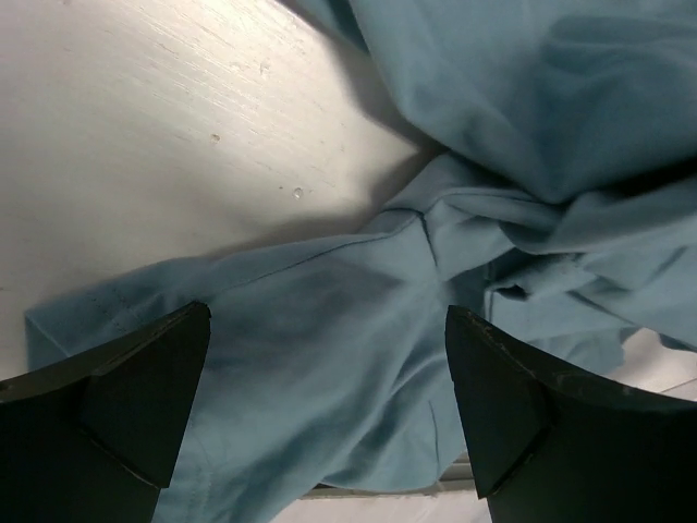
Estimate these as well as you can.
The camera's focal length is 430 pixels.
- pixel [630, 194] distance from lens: 134 millimeters
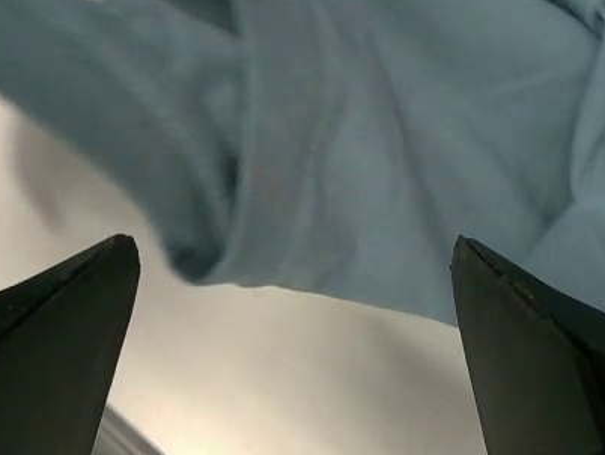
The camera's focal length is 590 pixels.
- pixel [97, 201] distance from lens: 366 millimeters
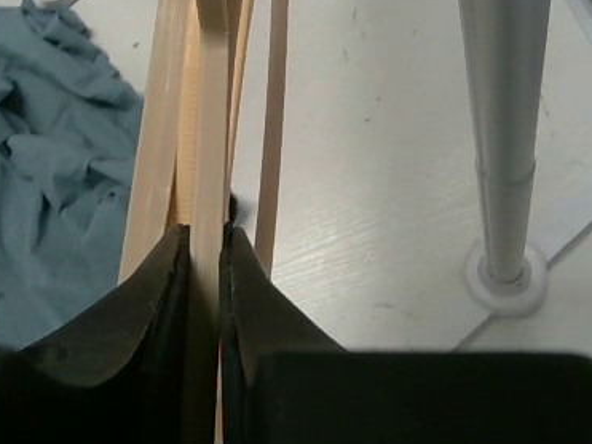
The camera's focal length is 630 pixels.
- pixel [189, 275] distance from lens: 119 millimeters
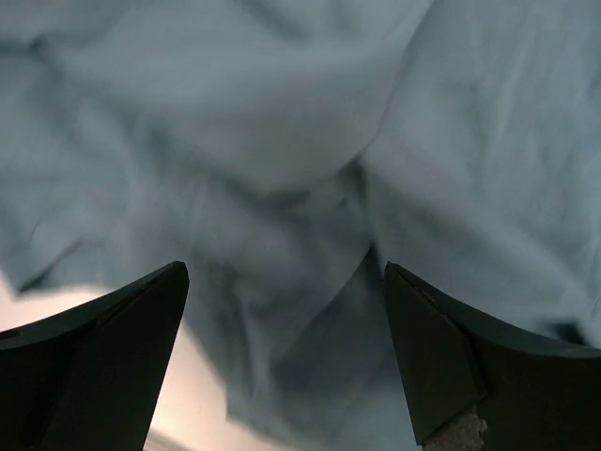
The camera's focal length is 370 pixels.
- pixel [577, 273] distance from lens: 174 millimeters
